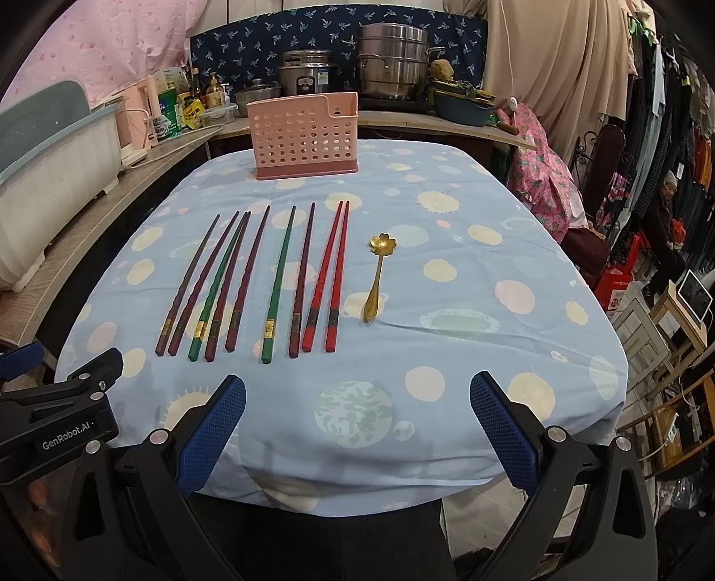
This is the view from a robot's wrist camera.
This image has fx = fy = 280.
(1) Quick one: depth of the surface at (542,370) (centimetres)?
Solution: Around 19.4 cm.
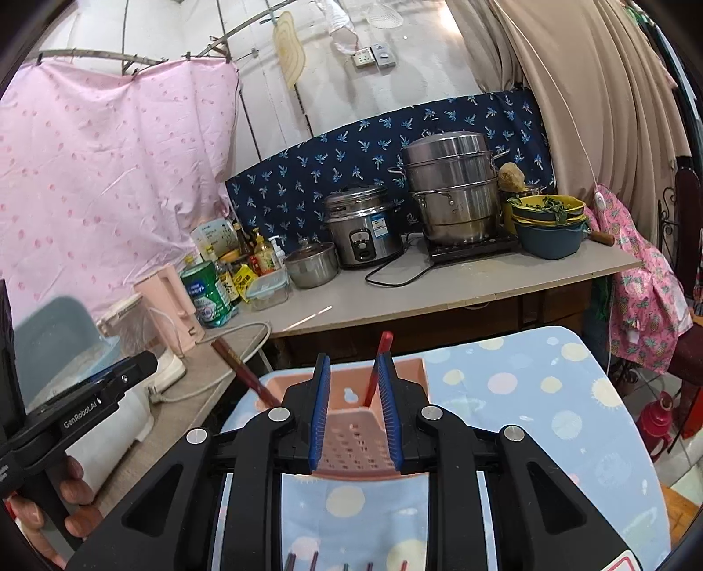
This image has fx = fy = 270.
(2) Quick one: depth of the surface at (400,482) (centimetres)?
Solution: Around 27.6 cm.
